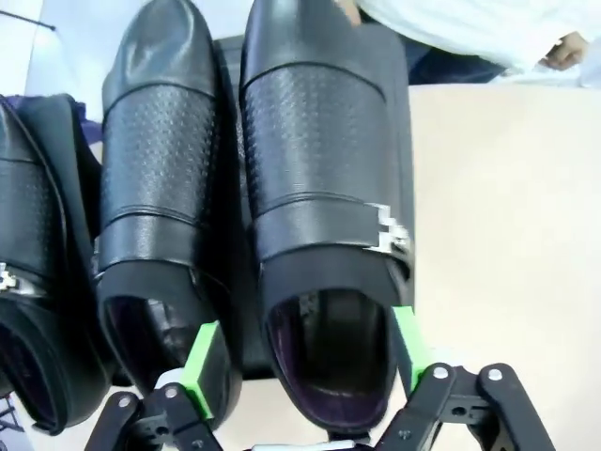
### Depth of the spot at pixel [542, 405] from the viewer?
31.6 centimetres.

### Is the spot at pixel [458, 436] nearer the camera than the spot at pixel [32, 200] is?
No.

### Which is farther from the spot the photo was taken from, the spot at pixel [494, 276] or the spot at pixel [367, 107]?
The spot at pixel [494, 276].

